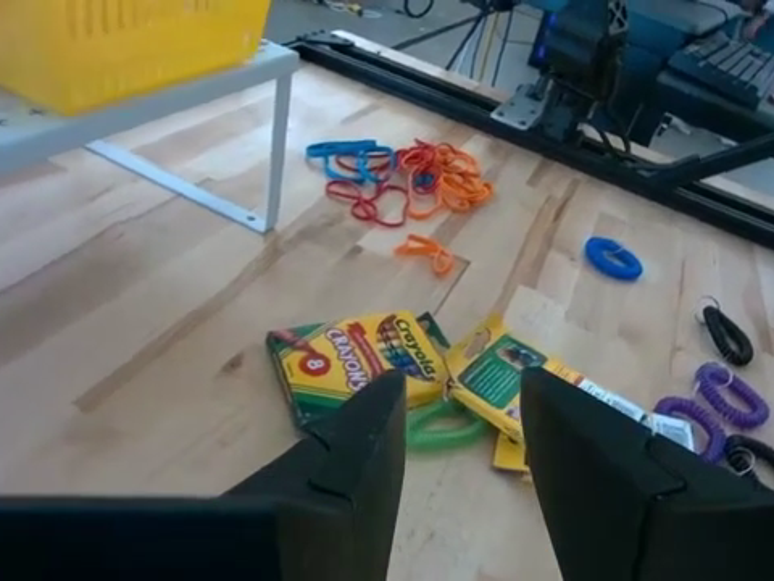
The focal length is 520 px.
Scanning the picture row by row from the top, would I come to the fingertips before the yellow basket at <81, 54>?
no
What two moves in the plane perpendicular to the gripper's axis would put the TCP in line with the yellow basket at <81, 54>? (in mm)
left by 144 mm, up by 75 mm
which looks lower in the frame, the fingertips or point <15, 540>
point <15, 540>
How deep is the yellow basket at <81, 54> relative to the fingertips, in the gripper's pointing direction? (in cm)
12.7 cm
